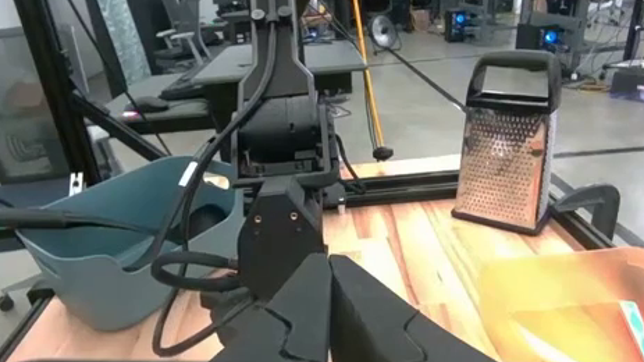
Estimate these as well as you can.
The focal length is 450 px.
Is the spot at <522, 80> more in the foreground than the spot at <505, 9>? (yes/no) yes
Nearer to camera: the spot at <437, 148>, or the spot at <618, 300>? spot at <618, 300>
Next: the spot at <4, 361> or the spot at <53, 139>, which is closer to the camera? spot at <4, 361>
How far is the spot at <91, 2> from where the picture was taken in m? 3.57
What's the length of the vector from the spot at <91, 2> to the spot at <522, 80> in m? 3.87
